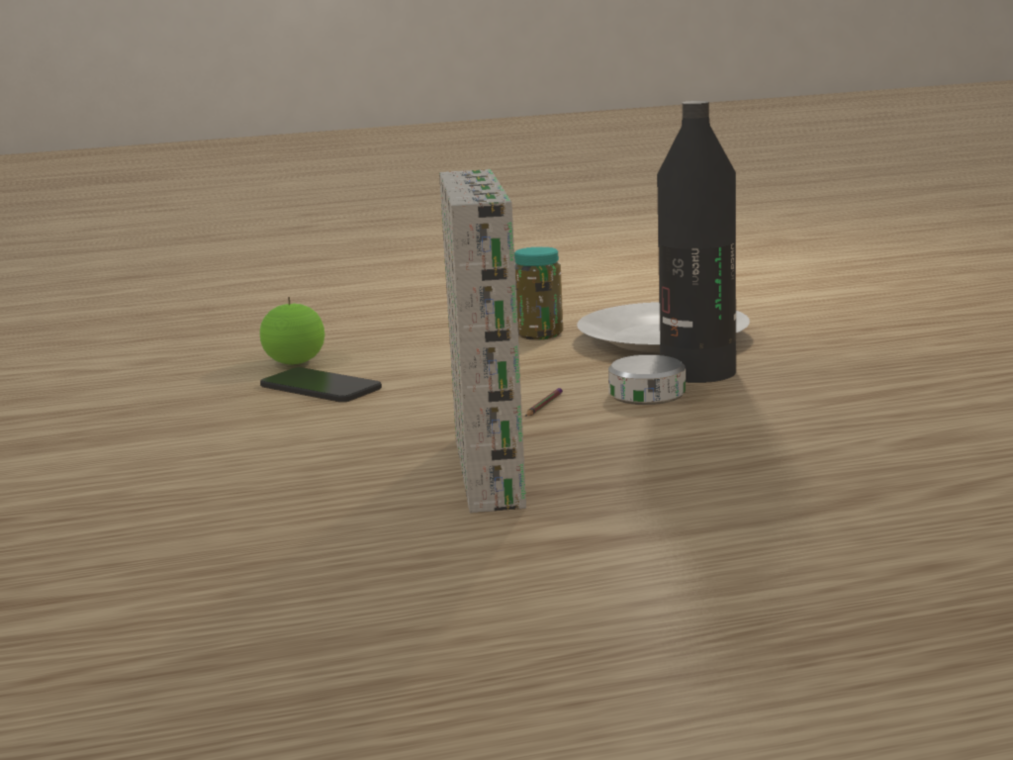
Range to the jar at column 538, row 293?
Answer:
1.77m
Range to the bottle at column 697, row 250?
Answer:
1.54m
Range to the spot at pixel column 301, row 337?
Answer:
1.70m
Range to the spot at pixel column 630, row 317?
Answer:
1.84m
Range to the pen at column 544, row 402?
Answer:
1.52m
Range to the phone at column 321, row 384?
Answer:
1.62m
